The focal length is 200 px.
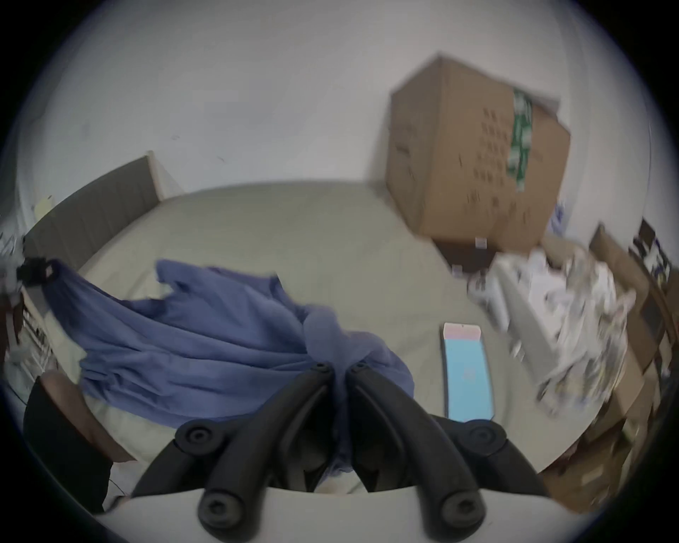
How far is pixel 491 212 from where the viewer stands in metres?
0.439

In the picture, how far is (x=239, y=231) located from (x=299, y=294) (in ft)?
0.984

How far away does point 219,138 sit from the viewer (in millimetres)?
861

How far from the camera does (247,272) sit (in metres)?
0.379

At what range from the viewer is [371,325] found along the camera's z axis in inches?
12.34

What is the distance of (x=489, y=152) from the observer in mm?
348

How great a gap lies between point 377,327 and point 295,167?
3.227ft

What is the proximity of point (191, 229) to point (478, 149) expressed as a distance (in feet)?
2.703

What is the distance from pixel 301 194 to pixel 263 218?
271 millimetres

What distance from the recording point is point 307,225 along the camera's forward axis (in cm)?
56.2

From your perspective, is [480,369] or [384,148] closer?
[480,369]

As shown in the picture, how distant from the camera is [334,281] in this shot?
385mm

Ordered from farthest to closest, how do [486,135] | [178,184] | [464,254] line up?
[178,184] → [464,254] → [486,135]

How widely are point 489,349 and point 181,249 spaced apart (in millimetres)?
725

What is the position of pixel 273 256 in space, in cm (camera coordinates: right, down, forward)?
(-14.5, -3.4, 42.8)

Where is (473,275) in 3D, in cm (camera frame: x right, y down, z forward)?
(34.8, 0.9, 45.1)

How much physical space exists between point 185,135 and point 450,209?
1.484m

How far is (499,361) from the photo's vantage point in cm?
25.6

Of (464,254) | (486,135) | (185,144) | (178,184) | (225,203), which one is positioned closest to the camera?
(486,135)

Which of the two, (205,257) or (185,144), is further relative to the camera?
(185,144)

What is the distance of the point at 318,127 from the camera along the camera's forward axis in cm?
84.3

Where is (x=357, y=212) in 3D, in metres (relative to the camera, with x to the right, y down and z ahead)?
(0.060, -0.205, 0.670)
